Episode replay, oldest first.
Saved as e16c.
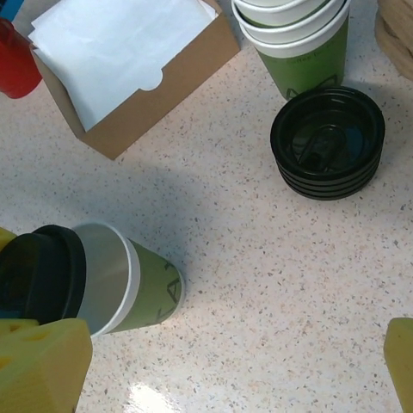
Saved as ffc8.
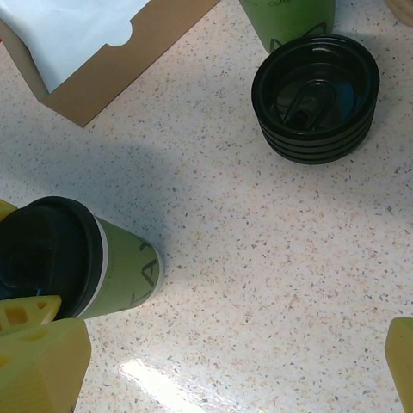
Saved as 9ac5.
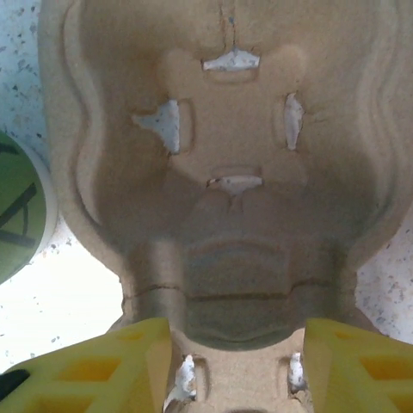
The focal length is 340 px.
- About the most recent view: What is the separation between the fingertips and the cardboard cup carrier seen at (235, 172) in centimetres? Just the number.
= 6.6
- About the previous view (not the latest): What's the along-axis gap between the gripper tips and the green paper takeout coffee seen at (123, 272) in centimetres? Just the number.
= 12.3
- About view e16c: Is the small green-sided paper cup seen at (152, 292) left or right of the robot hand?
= left
